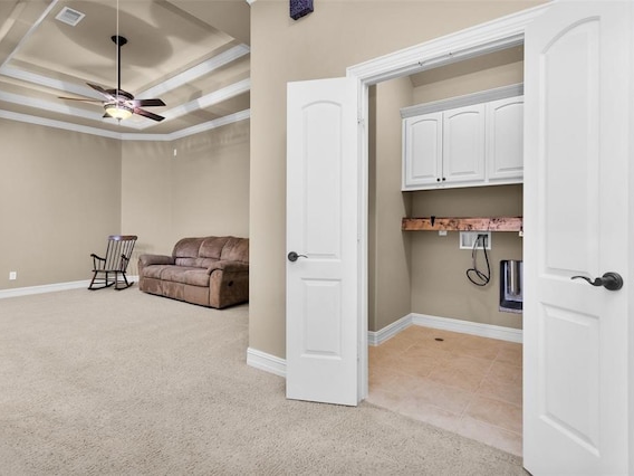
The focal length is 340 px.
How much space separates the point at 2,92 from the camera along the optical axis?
5184 millimetres

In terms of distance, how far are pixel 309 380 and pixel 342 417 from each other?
33 cm

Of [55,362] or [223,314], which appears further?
[223,314]

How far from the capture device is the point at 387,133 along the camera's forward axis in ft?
12.2

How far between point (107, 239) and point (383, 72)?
21.9ft

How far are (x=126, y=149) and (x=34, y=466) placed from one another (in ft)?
22.4

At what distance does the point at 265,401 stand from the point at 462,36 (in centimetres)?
255

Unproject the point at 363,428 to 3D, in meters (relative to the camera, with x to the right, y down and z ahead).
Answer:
(0.27, 1.12, 2.03)

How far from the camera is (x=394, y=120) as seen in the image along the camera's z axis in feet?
12.6

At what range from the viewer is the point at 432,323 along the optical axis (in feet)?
13.4

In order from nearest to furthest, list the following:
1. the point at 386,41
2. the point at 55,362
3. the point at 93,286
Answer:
the point at 386,41 < the point at 55,362 < the point at 93,286

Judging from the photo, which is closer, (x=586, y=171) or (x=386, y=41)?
(x=586, y=171)

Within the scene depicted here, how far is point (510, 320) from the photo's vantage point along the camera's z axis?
3634 millimetres

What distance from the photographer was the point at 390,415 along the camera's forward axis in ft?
7.18

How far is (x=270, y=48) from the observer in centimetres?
281

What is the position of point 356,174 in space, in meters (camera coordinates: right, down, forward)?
(0.26, -0.41, 2.27)

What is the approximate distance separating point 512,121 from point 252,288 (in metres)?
2.90

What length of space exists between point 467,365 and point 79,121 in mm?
7346

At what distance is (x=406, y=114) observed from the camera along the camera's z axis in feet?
12.9

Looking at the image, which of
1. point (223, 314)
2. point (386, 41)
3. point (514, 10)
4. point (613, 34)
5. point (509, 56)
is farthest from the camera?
point (223, 314)

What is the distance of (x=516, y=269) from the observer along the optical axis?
3.62 meters

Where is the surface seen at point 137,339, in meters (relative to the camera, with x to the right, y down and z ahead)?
(-1.88, 1.06, 3.58)

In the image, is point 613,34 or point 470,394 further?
point 470,394
